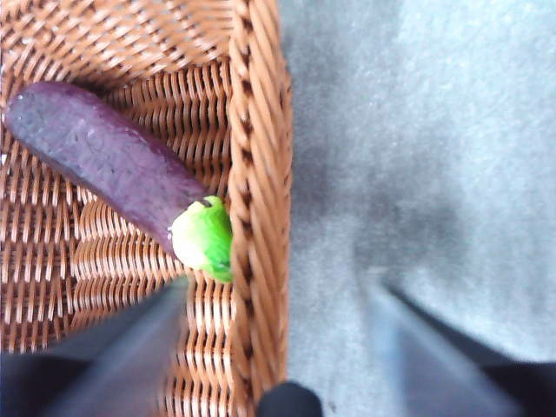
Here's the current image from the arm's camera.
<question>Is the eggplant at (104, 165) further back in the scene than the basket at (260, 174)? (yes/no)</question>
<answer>Yes.</answer>
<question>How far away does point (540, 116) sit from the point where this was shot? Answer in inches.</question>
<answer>Approx. 5.3 inches.</answer>
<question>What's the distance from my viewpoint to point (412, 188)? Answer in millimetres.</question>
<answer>Approx. 154 millimetres.</answer>
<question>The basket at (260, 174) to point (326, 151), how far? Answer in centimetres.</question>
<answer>Approx. 7.0 centimetres.</answer>
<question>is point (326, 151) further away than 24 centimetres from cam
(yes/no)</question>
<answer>No.</answer>
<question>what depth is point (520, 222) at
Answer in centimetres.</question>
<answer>Approx. 13.6 centimetres.</answer>
